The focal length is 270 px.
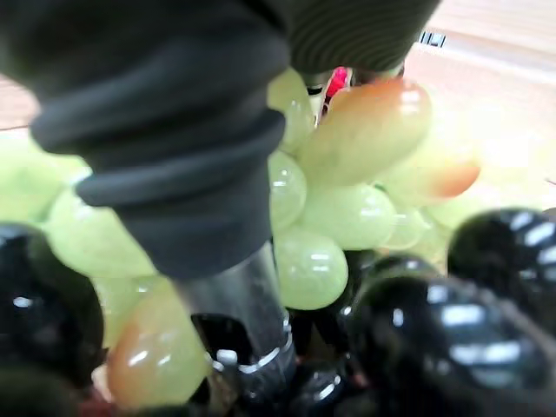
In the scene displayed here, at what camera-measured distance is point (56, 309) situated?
0.07 meters

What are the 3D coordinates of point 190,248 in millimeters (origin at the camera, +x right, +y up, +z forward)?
(-16, -6, 57)

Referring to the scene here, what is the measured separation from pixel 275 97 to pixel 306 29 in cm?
1.9

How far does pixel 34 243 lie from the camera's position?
0.07 m

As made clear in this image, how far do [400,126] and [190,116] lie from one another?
0.05m

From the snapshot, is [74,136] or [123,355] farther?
[123,355]

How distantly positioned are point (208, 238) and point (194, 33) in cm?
3.5

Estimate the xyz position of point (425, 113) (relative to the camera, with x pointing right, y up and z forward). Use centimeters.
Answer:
(3.9, 2.7, 6.7)

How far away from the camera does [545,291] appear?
0.193ft

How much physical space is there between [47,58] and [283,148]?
0.05 meters

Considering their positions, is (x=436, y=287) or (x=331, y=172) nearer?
(x=436, y=287)

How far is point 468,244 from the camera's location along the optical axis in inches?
2.85

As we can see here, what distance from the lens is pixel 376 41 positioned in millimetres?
59

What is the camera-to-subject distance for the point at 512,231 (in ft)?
0.21

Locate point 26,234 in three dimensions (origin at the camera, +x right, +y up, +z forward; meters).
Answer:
(-0.062, -0.003, 0.071)

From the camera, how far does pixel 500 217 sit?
6.9cm

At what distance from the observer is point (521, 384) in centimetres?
4.3

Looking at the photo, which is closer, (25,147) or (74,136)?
(74,136)

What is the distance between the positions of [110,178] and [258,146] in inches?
1.08

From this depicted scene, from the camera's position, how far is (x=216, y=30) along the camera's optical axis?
4.1 centimetres

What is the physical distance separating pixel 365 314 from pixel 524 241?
40mm
